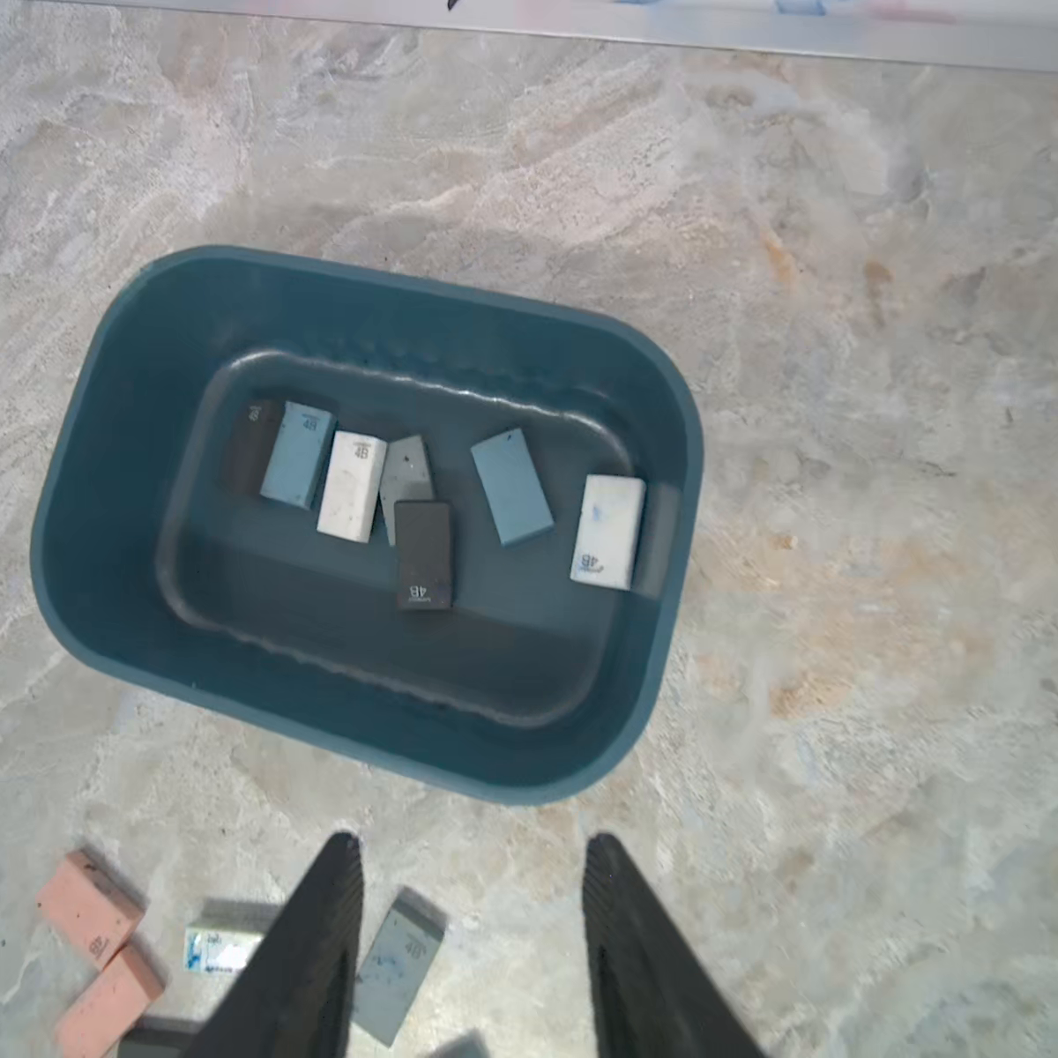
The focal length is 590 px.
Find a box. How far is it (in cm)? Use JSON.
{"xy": [100, 549], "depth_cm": 25.8}
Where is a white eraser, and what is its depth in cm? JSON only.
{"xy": [607, 531], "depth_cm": 25.4}
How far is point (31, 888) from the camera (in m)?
0.280
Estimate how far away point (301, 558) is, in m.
0.283
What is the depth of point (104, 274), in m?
0.325
